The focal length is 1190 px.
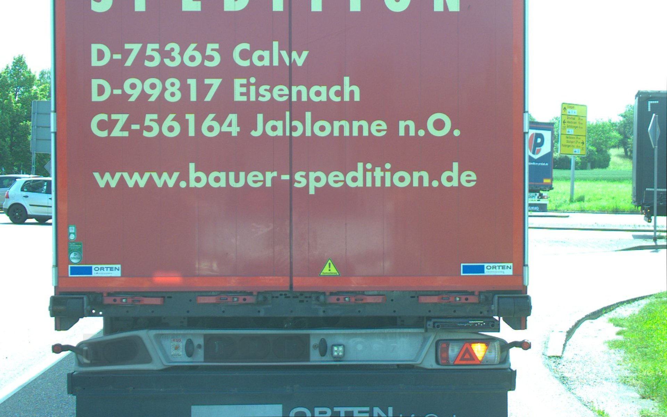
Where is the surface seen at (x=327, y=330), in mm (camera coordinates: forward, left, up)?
(8519, 26, -896)

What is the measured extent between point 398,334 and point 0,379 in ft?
10.1

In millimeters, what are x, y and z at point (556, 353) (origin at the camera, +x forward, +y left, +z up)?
(10729, -2026, -1335)

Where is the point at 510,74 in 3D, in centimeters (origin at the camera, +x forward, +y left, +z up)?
(630, -95, 68)

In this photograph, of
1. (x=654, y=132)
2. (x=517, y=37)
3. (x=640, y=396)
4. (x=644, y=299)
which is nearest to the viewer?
(x=517, y=37)

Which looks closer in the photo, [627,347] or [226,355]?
[226,355]

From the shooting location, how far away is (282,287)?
20.7ft

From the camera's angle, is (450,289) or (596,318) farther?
(596,318)

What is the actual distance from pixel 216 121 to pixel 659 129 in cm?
2761

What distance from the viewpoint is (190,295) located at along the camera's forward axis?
20.8 feet

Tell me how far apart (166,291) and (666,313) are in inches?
379

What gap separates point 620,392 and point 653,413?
2.97ft

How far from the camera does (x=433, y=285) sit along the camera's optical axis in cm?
630

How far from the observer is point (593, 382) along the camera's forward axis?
965 cm

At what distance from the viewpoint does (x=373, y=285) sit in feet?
20.7

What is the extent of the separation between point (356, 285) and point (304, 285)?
0.89 ft

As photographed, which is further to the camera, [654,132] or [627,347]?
[654,132]

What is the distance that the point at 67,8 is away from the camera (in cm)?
623

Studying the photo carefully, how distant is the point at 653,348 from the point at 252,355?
5919 millimetres

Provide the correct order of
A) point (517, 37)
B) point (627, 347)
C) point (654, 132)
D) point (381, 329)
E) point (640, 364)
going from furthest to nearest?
point (654, 132) → point (627, 347) → point (640, 364) → point (381, 329) → point (517, 37)

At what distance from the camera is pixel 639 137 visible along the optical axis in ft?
106

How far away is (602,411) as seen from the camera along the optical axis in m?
8.34

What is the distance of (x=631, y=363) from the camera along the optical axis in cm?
1060
